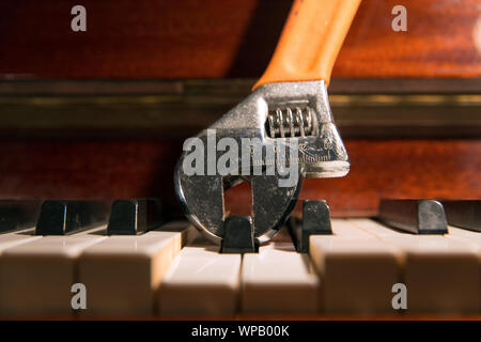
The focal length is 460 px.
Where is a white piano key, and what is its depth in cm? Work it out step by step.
Pixel: (129, 269)
Edge pixels: (81, 311), (190, 224)
Size in pixels = √((190 − 81)² + (311 − 224)²) = 139 px
Physical size ≈ 3.8 cm
Depth = focal length × physical size ÷ size in pixels = 460 × 3.8 ÷ 139 = 12.6 cm
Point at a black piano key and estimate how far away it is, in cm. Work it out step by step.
Pixel: (71, 216)
Edge pixels: (36, 222), (109, 208)
Size in pixels = √((109 − 36)² + (222 − 208)²) = 74 px
Physical size ≈ 2.6 cm
Depth = focal length × physical size ÷ size in pixels = 460 × 2.6 ÷ 74 = 16.2 cm
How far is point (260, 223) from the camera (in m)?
0.157
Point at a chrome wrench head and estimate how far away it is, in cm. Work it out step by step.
Pixel: (260, 156)
Edge pixels: (183, 210), (328, 109)
Size in pixels = √((328 − 183)² + (210 − 109)²) = 177 px
Physical size ≈ 6.2 cm
Depth = focal length × physical size ÷ size in pixels = 460 × 6.2 ÷ 177 = 16.1 cm
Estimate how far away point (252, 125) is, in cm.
16.4
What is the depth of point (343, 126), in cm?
21.4
